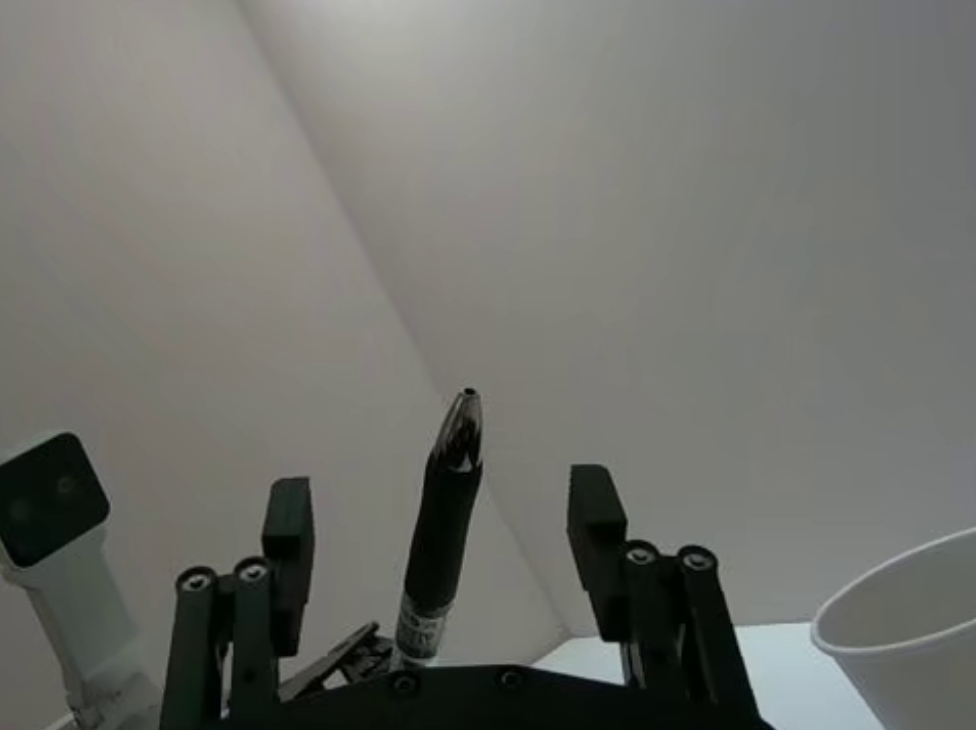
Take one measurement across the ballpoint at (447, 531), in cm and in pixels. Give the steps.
Real size ~ 1.1 cm
Opposite edges: (416, 525), (468, 535)
Apparent size = sqrt((468 - 416)**2 + (535 - 525)**2) = 53 px
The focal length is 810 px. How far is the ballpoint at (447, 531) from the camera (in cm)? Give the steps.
Depth = focal length * real size / apparent size = 810 * 1.1 / 53 = 16.8 cm
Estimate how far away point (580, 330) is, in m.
0.716
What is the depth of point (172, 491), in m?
0.728
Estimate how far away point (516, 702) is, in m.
0.109
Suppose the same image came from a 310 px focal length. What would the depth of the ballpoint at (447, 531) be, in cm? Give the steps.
Depth = focal length * real size / apparent size = 310 * 1.1 / 53 = 6.4 cm
